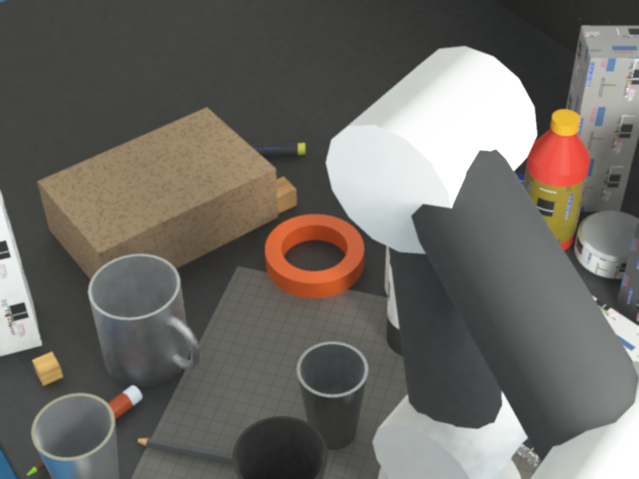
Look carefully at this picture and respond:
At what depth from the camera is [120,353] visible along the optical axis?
1.079 metres

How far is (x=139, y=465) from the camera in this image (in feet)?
3.419

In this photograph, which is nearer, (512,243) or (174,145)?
(512,243)

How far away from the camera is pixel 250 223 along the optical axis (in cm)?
127.4

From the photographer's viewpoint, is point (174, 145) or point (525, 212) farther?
point (174, 145)

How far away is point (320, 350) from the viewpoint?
1.026 metres

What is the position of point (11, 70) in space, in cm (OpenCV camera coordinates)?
(-44.0, -24.1, 153.0)

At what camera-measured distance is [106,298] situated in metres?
1.117

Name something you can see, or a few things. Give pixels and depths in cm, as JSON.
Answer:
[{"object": "cup", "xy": [333, 378], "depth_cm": 105.2}, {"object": "cube", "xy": [47, 368], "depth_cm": 110.6}]

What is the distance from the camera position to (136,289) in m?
1.137

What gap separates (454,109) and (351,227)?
21.89 inches

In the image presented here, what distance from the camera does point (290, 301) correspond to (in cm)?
119.7

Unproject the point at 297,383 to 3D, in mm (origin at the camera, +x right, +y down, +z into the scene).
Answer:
(-23, 150, 1113)

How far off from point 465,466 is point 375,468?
200 mm

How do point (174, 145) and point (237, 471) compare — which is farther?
point (174, 145)

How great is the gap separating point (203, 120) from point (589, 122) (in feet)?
1.505

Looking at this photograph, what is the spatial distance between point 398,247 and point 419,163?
8.2 centimetres

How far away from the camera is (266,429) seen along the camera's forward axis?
962 millimetres
